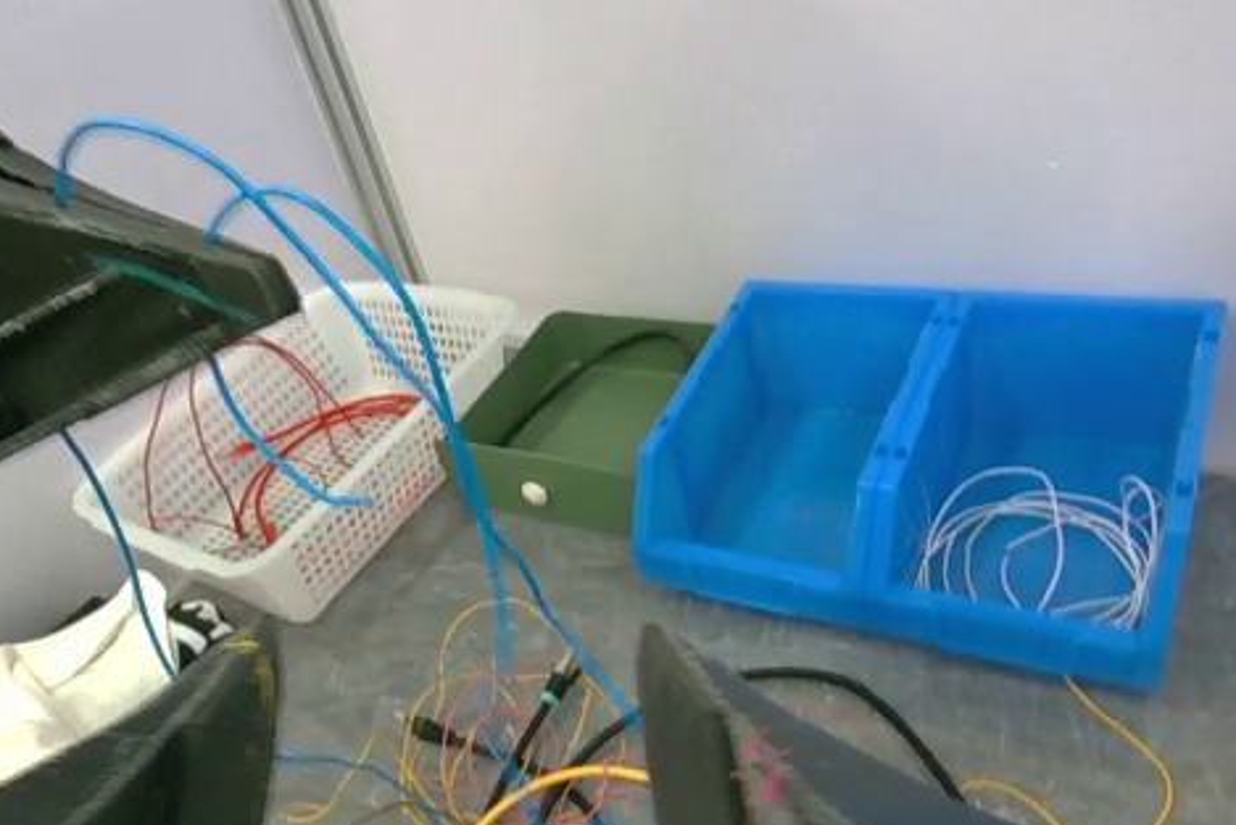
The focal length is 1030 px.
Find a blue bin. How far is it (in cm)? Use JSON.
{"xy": [831, 415], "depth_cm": 80.2}
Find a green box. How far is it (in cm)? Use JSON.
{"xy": [562, 425], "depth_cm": 89.9}
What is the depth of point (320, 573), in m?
0.78
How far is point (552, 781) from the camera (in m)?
0.62
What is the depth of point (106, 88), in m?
0.81
